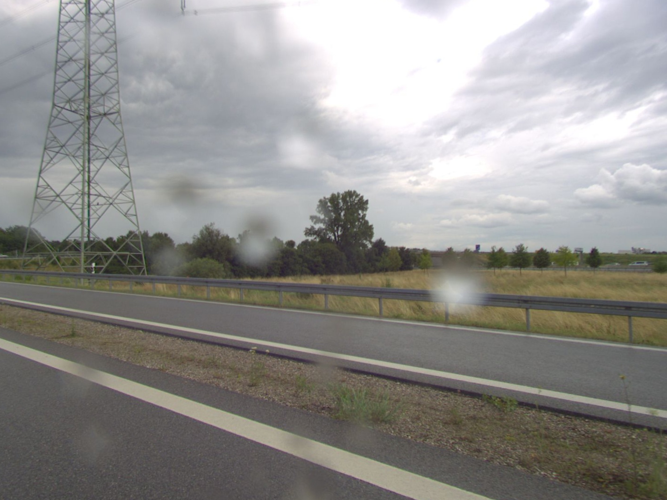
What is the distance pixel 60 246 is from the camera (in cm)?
4939

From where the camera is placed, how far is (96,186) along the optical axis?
169ft

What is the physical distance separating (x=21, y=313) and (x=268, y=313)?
6.71 meters

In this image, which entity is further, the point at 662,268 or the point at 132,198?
the point at 662,268

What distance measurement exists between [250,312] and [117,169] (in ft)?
170

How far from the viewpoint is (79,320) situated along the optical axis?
10595mm

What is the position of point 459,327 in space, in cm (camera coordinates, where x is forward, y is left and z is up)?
(1157, -301, -183)

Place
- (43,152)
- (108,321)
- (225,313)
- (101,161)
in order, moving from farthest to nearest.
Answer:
1. (101,161)
2. (43,152)
3. (225,313)
4. (108,321)

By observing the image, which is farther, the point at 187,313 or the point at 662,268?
the point at 662,268

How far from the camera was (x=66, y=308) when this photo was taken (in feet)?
43.6

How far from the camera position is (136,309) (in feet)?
44.4

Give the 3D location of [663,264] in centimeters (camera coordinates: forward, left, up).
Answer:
(7906, -5210, -223)

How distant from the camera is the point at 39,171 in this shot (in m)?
52.2

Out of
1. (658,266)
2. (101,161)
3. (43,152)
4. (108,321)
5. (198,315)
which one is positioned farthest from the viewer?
(658,266)

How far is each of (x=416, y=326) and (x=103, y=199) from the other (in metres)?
50.4

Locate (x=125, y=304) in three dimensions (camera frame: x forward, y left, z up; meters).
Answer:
(15.38, 7.11, -1.83)

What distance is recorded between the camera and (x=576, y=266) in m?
79.2

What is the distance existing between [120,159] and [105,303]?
4741 cm

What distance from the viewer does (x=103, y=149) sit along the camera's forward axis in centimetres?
5326

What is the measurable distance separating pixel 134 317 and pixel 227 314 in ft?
8.54

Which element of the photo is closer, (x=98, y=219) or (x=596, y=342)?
(x=596, y=342)

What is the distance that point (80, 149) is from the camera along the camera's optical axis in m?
50.4

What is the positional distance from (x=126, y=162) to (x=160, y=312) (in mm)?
50147
